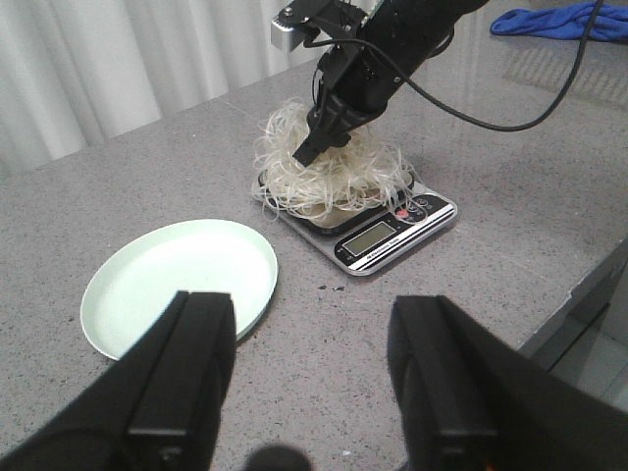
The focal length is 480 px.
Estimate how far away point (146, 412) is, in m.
0.077
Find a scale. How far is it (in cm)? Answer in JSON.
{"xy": [363, 240], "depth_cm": 47.3}
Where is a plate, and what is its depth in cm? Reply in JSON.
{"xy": [214, 255], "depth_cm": 50.5}
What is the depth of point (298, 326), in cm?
42.6
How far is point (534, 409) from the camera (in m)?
0.071
